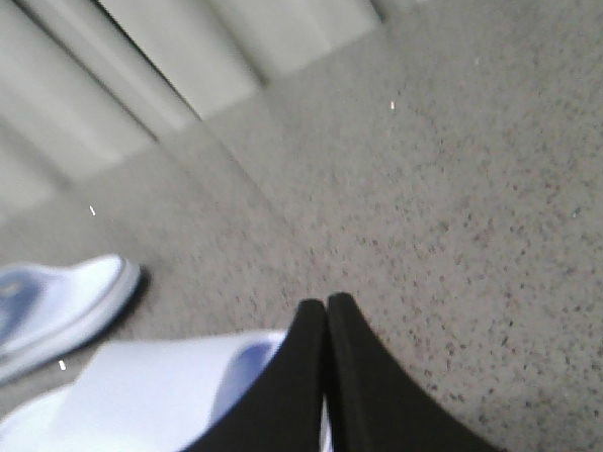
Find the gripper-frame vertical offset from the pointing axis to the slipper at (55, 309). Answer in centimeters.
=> Down: 14 centimeters.
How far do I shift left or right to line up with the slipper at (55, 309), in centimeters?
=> Left: 20 centimeters.
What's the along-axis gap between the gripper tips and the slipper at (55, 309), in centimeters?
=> ~22 centimeters.
